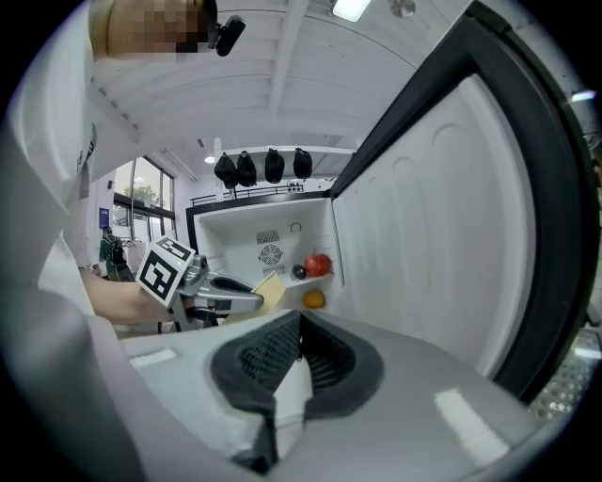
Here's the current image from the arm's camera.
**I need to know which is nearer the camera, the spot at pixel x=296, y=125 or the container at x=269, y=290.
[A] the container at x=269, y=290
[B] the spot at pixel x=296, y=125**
A

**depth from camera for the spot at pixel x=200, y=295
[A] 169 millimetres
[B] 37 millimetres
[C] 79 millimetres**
A

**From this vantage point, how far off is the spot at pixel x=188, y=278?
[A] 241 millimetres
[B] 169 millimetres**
B

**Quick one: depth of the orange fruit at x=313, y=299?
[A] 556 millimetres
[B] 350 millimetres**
A

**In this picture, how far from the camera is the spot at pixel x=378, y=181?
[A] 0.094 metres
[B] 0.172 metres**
B

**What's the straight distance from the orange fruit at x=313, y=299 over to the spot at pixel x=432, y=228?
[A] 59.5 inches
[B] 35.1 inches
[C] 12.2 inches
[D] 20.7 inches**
D

